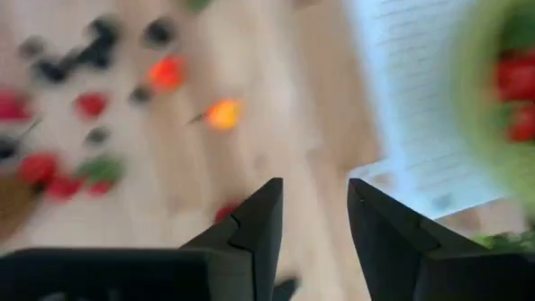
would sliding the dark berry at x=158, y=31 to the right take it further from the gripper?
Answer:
No.
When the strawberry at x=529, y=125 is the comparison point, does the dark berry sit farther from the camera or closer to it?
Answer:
Farther.
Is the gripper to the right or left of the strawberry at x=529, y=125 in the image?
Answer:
Left.
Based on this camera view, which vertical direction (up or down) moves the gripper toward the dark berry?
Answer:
Up.
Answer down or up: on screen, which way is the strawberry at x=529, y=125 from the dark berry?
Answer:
Down.
